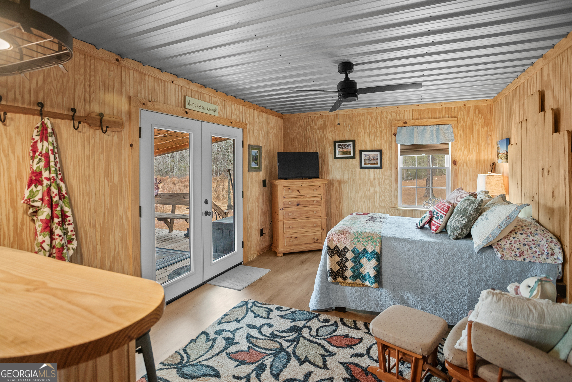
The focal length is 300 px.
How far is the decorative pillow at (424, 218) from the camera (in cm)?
351.8
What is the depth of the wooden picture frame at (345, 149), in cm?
539.6
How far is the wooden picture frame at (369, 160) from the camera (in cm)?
522.6
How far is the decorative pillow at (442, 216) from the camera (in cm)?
331.0
